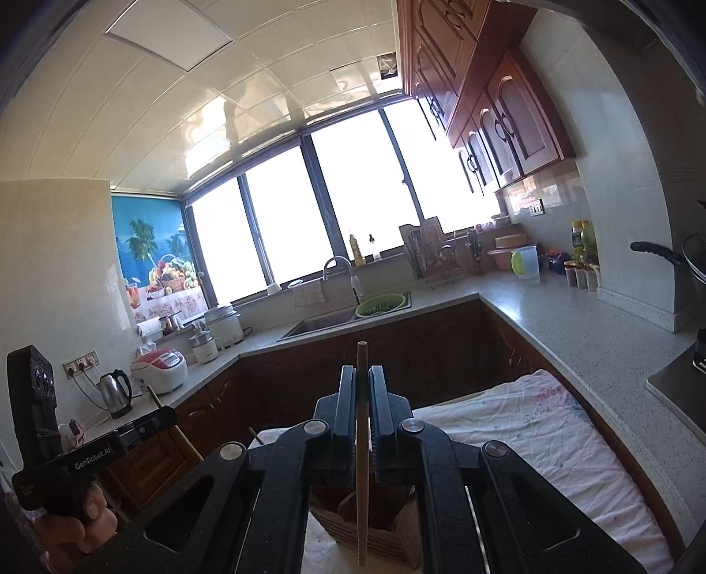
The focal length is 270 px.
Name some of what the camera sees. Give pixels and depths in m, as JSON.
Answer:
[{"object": "holder", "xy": [375, 530], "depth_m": 0.211}]

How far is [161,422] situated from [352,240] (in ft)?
5.683

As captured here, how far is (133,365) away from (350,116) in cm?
221.3

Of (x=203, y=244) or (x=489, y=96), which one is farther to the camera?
(x=203, y=244)

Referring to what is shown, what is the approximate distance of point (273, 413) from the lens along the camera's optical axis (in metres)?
1.577

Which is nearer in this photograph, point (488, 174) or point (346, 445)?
point (346, 445)

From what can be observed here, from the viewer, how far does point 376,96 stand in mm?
1649

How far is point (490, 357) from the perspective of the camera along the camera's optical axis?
4.016 feet

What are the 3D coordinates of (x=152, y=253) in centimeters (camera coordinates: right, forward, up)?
(-163.1, 167.5, 39.2)

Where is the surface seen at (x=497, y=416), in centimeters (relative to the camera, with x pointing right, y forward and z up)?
(27.8, 46.0, -22.6)

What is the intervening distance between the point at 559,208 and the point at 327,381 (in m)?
1.530

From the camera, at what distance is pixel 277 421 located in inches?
62.47

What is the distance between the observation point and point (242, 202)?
81.14 inches

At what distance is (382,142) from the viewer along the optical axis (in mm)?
1802

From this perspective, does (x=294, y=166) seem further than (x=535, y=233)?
Yes

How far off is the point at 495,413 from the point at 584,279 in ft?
2.168

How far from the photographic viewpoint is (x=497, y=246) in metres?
1.499

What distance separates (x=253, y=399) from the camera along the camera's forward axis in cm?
152.9
